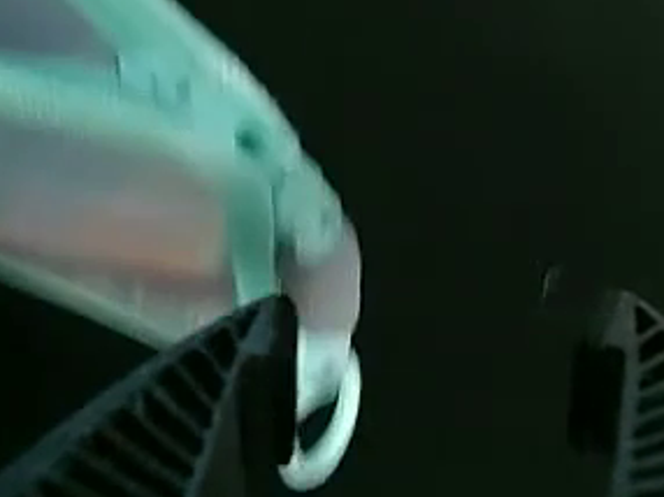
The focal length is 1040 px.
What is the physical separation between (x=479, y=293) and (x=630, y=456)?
279mm

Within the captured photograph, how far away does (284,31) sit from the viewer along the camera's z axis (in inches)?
16.21

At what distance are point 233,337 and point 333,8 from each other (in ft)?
1.013

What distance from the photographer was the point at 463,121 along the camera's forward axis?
0.406 meters

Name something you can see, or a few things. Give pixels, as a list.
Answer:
- zip ring (321, 428)

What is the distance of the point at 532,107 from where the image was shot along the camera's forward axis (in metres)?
0.411

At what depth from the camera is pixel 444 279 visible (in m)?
0.383

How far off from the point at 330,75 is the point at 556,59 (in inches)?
3.67

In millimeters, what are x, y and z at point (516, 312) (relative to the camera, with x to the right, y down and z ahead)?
(67, 23, 382)

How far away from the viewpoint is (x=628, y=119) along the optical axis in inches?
16.30

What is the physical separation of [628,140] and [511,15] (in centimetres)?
7.0

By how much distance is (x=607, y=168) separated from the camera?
1.331 ft

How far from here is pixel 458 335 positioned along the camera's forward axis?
1.235 feet

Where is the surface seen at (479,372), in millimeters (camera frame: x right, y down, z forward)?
(52, 44, 372)

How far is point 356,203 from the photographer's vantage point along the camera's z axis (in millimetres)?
391
